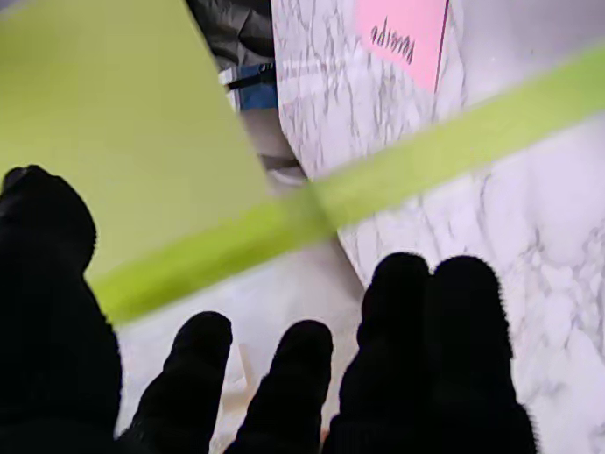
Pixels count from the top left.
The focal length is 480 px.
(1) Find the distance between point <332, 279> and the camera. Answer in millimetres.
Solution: The estimated depth of point <332, 279> from the camera is 707 millimetres.
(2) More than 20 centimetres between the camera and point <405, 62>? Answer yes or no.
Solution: yes
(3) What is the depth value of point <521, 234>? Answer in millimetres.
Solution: Looking through the camera, point <521, 234> is about 315 millimetres away.
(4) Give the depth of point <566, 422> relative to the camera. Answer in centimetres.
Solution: Point <566, 422> appears at a camera distance of 31.1 centimetres.
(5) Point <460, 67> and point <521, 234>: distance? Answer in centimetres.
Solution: The vector from point <460, 67> to point <521, 234> has a length of 11.7 centimetres.
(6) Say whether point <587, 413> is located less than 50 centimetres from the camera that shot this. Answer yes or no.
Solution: yes
